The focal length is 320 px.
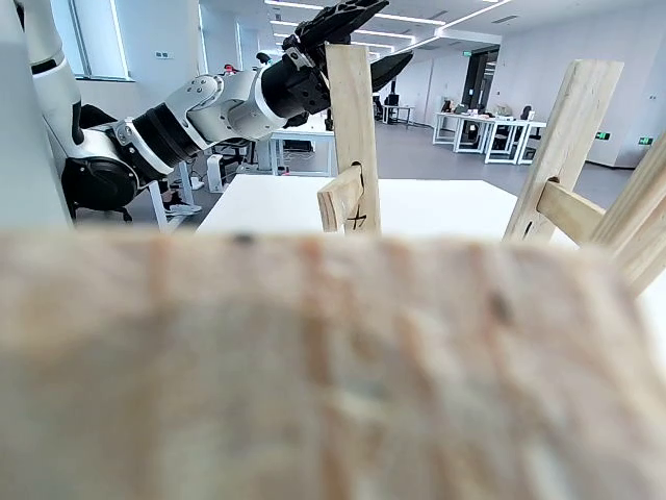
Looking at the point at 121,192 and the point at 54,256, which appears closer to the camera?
the point at 54,256

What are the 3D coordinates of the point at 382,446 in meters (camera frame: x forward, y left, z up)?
(0.039, -0.004, -0.022)

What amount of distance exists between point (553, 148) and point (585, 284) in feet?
0.796

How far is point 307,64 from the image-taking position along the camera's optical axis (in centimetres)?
29.2

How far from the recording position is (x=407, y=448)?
3.9 centimetres

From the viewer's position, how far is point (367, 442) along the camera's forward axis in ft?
0.130

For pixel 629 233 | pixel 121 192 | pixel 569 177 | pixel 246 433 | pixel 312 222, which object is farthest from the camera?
pixel 312 222

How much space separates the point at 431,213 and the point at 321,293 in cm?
61.0

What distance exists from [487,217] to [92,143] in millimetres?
607

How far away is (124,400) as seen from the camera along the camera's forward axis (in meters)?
0.040

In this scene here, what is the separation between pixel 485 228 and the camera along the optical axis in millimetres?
556

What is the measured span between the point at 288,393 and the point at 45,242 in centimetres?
4.5

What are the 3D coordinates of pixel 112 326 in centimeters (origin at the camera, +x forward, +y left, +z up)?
(4.4, 3.2, -0.8)

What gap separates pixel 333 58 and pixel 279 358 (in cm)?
23.6

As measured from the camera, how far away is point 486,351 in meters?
0.048

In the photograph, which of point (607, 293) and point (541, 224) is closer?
point (607, 293)

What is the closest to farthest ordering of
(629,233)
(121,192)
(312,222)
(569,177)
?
(629,233) → (569,177) → (121,192) → (312,222)

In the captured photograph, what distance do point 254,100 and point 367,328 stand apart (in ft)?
1.121

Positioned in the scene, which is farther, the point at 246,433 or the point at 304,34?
the point at 304,34

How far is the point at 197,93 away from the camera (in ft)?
1.110

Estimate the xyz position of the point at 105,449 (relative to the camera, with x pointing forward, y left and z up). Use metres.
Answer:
(0.037, 0.029, -0.022)

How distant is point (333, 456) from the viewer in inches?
1.52

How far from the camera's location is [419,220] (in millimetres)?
587
